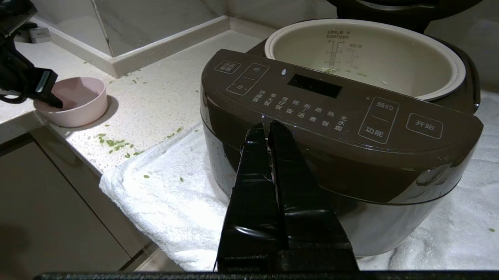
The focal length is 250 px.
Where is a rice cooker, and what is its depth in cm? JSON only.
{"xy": [368, 86], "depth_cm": 20.1}
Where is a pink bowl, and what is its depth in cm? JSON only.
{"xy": [80, 90], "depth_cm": 52.9}
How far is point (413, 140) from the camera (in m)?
0.16
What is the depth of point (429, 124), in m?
0.17
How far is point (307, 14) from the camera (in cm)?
67.2
